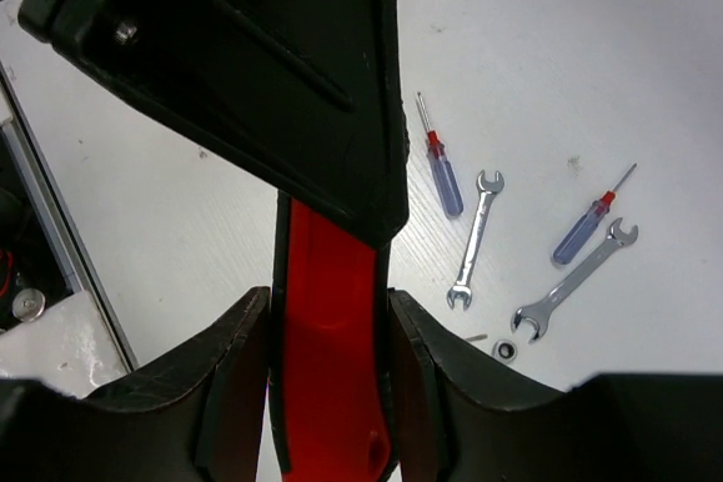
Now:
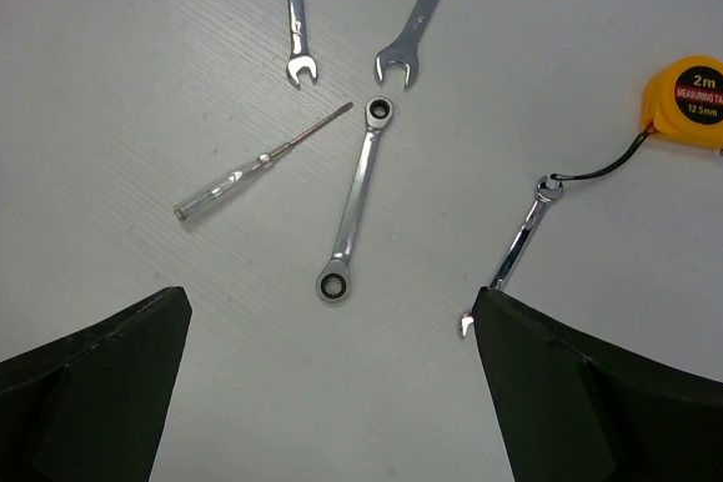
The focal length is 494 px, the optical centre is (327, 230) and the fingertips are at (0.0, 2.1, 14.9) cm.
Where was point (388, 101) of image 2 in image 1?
[514, 346]
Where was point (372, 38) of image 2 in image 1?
[519, 294]
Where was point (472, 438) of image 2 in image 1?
out of view
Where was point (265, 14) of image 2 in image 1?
[448, 245]
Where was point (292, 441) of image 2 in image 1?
out of view
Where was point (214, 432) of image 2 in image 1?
out of view
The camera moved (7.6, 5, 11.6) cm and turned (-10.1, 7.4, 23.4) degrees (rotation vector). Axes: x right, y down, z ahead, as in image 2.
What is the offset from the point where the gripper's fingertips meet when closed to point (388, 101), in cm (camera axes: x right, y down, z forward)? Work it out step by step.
In image 1: (514, 346)
Lens distortion: small
With the camera's turn undone = (514, 346) rotated by (10.1, -7.4, -23.4) degrees = (455, 190)
Shift in y = 190 - 101 = 89 px
Pixels from centre = 190 - 230 = -40 px
Depth = (focal length * move down - pixels from centre * move ahead) / shift = (494 * 5 - (-40) * 11.6) / 89 = (2470 - (-464)) / 89 = 2934 / 89 = 33.0 cm
Right of the camera = (x - centre x) * depth / focal length = (388 - 327) * 33.0 / 494 = 4.1 cm
Down from the camera = (y - centre y) * depth / focal length = (101 - 230) * 33.0 / 494 = -8.6 cm
From the fingertips = (right, down, depth) - fingertips = (4.1, -8.6, 33.0) - (0.0, 2.1, 14.9) = (4.1, -10.7, 18.1) cm
Is that point where the fingertips would close? no
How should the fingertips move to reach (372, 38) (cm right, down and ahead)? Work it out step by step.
In image 1: (519, 294)
Lens distortion: small
With the camera's turn undone = (519, 294) rotated by (10.1, -7.4, -23.4) degrees = (443, 142)
Shift in y = 142 - 38 = 104 px
Pixels from centre = 142 - 230 = -88 px
Depth = (focal length * move down - pixels from centre * move ahead) / shift = (494 * 5 - (-88) * 11.6) / 104 = (2470 - (-1020.8)) / 104 = 3490.8 / 104 = 33.6 cm
Right of the camera = (x - centre x) * depth / focal length = (372 - 327) * 33.6 / 494 = 3.1 cm
Down from the camera = (y - centre y) * depth / focal length = (38 - 230) * 33.6 / 494 = -13.1 cm
From the fingertips = (right, down, depth) - fingertips = (3.1, -13.1, 33.6) - (0.0, 2.1, 14.9) = (3.1, -15.2, 18.7) cm
Is that point where the fingertips would close? no
